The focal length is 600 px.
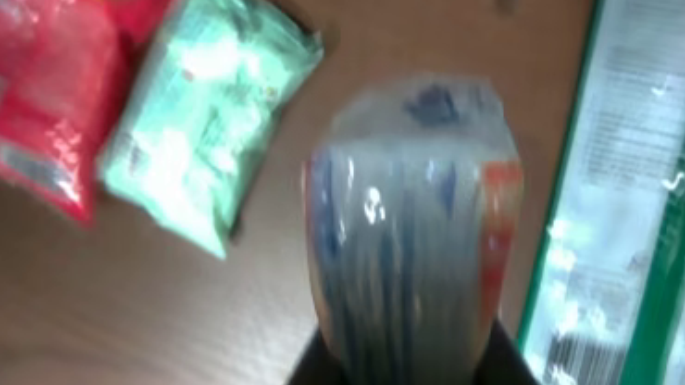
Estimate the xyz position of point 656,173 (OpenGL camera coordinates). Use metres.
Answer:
(0.156, 0.009, -0.287)

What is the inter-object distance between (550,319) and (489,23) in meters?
0.157

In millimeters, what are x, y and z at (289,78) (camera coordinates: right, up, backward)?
(-26, 58, -303)

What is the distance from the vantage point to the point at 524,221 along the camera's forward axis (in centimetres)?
31.4

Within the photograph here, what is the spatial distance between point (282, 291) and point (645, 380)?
195 millimetres

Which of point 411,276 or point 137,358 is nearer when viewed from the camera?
point 411,276

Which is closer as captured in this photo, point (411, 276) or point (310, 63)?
point (411, 276)

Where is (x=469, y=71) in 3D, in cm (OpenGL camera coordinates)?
(6.7, 6.4, -30.9)

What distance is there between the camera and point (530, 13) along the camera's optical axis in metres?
0.299

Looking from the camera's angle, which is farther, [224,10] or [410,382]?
[224,10]

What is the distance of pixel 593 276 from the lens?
30.0 centimetres

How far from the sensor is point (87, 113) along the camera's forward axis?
1.052ft

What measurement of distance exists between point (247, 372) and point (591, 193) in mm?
213

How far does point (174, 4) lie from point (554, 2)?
200 millimetres

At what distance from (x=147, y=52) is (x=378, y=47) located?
4.82 inches

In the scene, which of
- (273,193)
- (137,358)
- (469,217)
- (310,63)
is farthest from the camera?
(137,358)

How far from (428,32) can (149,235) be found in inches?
7.67

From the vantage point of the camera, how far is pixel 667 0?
10.89 inches

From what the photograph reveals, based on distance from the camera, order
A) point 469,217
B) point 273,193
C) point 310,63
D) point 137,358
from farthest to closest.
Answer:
point 137,358, point 273,193, point 310,63, point 469,217

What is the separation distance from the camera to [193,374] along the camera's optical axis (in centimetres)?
36.0

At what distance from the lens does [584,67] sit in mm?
294

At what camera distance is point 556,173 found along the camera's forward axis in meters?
0.307

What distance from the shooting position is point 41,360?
1.243 feet
